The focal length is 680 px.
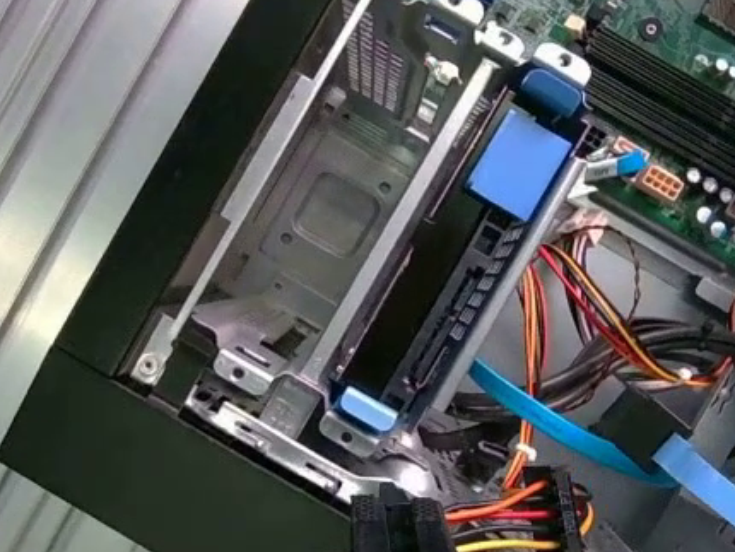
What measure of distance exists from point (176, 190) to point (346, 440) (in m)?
0.084

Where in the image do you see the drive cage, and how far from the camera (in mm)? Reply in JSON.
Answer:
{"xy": [303, 216], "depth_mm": 348}

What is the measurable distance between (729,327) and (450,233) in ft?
0.640

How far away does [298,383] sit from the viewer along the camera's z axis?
0.645ft

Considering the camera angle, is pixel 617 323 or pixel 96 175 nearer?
pixel 617 323

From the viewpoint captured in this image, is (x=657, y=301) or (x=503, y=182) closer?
(x=503, y=182)

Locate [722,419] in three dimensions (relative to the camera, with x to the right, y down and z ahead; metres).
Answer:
(0.153, 0.062, 0.292)

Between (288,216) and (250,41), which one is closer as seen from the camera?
(250,41)

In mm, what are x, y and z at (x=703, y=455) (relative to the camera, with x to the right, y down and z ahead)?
(144, 77, 292)

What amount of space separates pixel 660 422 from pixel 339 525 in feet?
0.279

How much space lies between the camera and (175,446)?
0.589ft

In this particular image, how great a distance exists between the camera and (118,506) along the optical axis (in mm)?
180

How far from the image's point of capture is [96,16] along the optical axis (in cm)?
35.3

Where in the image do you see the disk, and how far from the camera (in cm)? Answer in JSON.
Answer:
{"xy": [467, 277], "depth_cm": 19.9}

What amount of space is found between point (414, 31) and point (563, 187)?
0.069m

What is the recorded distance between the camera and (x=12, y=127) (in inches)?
13.92

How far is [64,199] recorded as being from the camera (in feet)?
1.164

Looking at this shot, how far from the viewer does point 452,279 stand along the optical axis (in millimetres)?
198

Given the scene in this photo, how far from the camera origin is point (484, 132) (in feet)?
0.648
